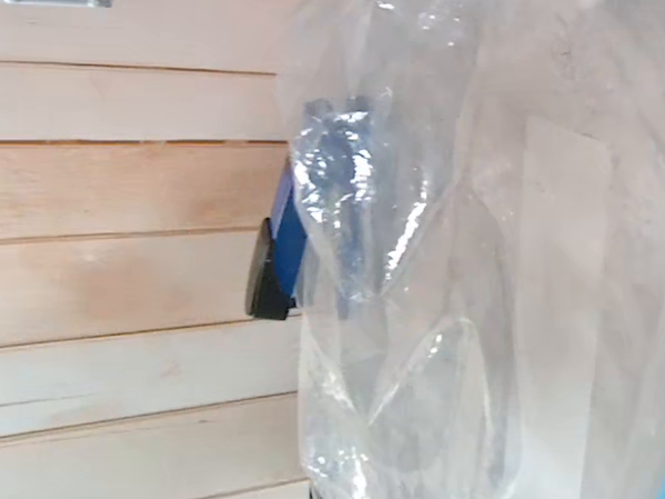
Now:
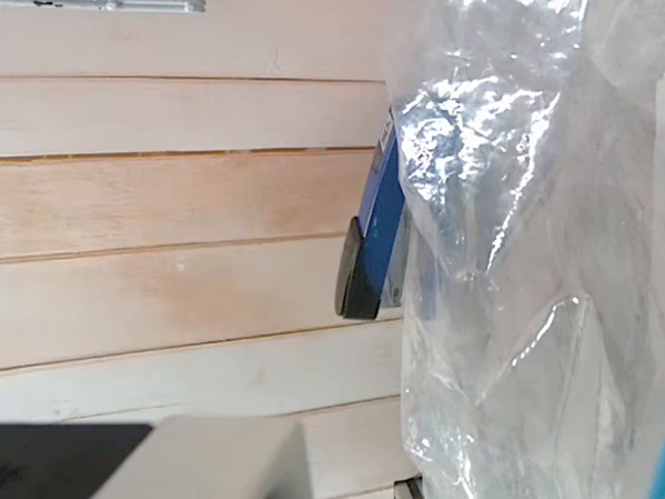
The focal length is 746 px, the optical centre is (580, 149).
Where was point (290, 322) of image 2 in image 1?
[204, 316]
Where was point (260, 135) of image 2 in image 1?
[175, 124]
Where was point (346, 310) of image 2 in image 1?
[256, 310]
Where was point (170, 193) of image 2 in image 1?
[77, 181]
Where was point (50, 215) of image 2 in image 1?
out of view
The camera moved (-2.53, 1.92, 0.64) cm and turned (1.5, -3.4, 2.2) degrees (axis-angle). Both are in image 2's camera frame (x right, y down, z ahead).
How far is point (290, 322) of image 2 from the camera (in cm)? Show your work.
Match in image 1: (204, 316)
Lens distortion: small, but non-square pixels can throw off triangulation
Depth by eye ≈ 60.3 cm
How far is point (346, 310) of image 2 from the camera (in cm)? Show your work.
Match in image 1: (256, 310)
Lens distortion: small, but non-square pixels can throw off triangulation
Depth by eye ≈ 47.7 cm
